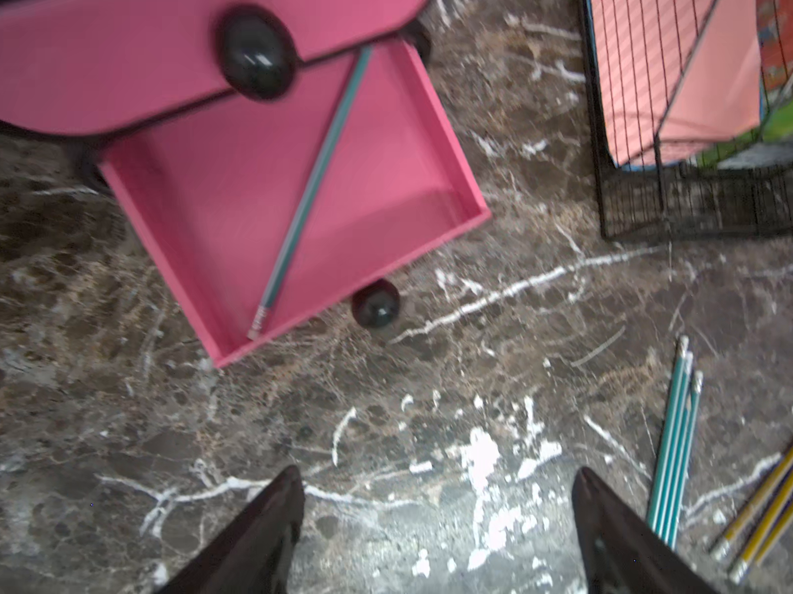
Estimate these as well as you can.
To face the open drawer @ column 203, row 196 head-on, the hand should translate 13.8 centimetres to the left and 4.9 centimetres up.
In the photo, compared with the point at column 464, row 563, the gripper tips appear higher.
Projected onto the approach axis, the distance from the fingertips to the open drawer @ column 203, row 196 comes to 14.1 centimetres.
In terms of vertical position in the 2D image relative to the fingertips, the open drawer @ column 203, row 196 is further up.
